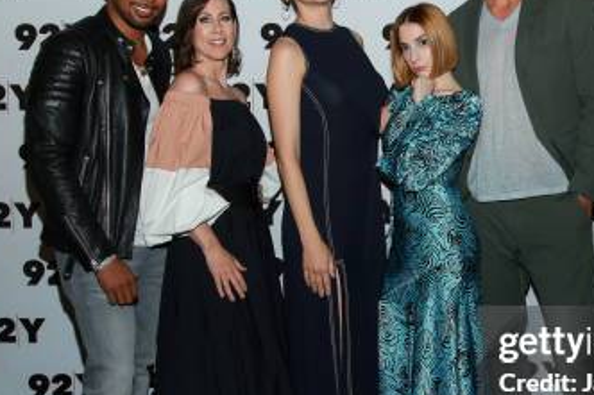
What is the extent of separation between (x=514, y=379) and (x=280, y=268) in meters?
1.00

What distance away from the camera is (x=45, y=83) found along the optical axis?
2.64 m

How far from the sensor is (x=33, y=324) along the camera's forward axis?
377 cm

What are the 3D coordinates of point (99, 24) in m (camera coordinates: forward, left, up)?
(2.79, 0.63, 0.56)

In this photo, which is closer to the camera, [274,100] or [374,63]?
[274,100]

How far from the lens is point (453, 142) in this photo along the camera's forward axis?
278 centimetres

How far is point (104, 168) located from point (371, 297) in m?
1.01

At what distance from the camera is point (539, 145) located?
112 inches

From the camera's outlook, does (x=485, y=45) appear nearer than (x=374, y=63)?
Yes

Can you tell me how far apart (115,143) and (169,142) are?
17 cm

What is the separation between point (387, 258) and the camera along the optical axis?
10.1ft

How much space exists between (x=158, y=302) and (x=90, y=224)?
21.7 inches

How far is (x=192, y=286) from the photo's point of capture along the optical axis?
2.72m

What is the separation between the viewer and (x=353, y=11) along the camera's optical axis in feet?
11.9

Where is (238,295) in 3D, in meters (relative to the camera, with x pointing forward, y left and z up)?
(2.71, 0.19, -0.32)

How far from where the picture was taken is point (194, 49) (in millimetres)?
2876

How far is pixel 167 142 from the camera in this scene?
8.78 feet

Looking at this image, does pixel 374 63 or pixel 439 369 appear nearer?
pixel 439 369

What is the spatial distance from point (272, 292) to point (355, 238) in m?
0.37

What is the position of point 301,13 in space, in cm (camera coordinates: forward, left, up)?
(299, -2, 65)

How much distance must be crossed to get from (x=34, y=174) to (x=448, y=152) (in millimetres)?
1315
